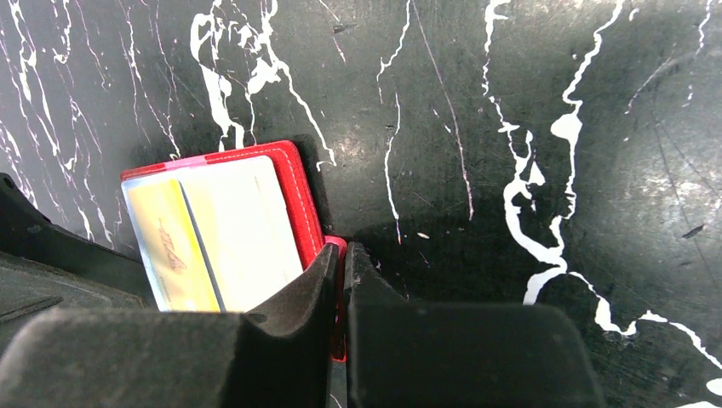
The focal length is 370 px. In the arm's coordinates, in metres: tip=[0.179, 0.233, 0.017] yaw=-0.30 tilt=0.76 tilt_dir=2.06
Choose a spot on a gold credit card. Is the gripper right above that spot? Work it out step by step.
Gold credit card: at (158, 210)
Spot straight below the gripper: (349, 246)
Error right in the picture ~ -0.120 m
Error up in the picture ~ -0.005 m (measured in the arm's xy plane; from this camera angle, the point appears above the landing spot)
Picture right, in the arm's axes = (cos(yaw), sin(yaw)) = (cos(-0.30), sin(-0.30)) = (0.955, -0.296)
Picture up, in the arm's axes = (-sin(yaw), cos(yaw)) = (0.296, 0.955)
Move = error right * picture right + error up * picture up = -0.120 * (0.955, -0.296) + (-0.005) * (0.296, 0.955) = (-0.116, 0.031) m
Target = tip + move = (0.179, 0.233) + (-0.116, 0.031) = (0.063, 0.264) m
Length of the move = sqrt((-0.116)**2 + 0.031**2) = 0.120 m
Lined up (within 0.02 m)? 0.120 >= 0.02, so no
